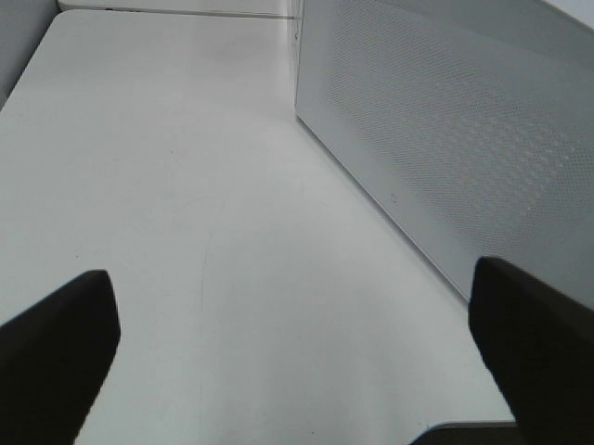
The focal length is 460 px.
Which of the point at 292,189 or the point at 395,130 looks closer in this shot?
the point at 395,130

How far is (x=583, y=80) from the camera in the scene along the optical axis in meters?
0.244

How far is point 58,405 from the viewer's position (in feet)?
0.302

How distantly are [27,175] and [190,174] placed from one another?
0.529 feet

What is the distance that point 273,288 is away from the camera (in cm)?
39.9

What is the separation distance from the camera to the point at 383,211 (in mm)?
461

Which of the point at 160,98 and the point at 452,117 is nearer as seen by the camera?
the point at 452,117

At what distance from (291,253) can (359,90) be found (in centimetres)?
16.1

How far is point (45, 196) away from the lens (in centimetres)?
45.0

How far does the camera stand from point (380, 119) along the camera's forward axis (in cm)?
40.2

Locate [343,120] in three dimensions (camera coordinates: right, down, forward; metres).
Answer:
(0.048, -0.080, 0.452)

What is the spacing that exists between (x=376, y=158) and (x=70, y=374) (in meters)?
0.364

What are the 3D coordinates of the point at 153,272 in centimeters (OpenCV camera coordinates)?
(-12.4, 6.1, 40.3)

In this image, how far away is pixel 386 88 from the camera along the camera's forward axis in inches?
14.97

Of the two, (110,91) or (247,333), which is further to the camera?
(110,91)

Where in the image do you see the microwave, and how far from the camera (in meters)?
[445,120], 0.337 meters

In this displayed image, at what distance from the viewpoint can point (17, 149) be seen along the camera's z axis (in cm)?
48.8

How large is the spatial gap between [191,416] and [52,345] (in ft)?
0.894
